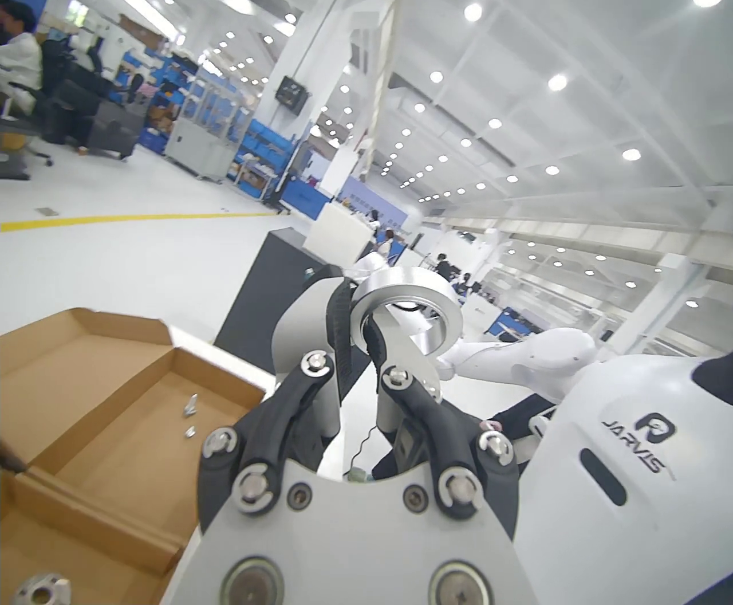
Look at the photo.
Estimate the real-world distance between the spot at x=564, y=582 and the spot at x=178, y=266. Report lengths in m. Format: JSON
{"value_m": 2.83}
Estimate the real-world distance between the spot at x=507, y=125 and the spot at x=266, y=276. Report lengths in m. Format: JSON
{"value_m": 6.91}
Estimate the real-world distance between the spot at x=351, y=424 and the spot at x=212, y=60. Report lengths in m. Format: JSON
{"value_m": 7.86}
For my depth test, please say which of the spot at x=178, y=266 and the spot at x=264, y=502 is the farther object. Format: JSON
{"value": "spot at x=178, y=266"}
Estimate the distance from the camera to the spot at x=266, y=276. Report lengths in m. Format: JSON
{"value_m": 1.27}
What's the z-distance of the spot at x=212, y=60 from the camera? Report lengths in m. Format: JSON
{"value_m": 5.59}
Compared with the spot at x=564, y=582, is the spot at x=507, y=125 farther from the camera? Format: JSON
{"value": true}
How far into the scene is the spot at x=351, y=424, counting from the camera? Report lengths in m. Format: JSON
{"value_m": 1.85}
